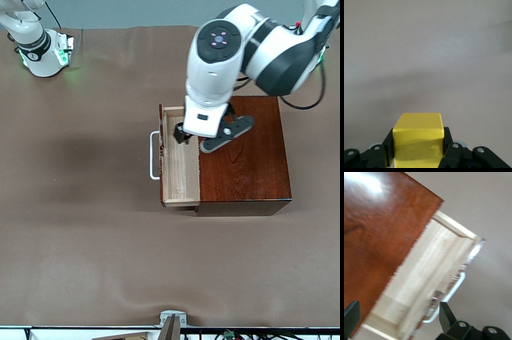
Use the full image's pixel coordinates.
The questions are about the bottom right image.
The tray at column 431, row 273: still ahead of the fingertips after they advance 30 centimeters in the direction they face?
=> No
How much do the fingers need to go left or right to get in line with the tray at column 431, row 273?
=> Probably 71 millimeters to the right.
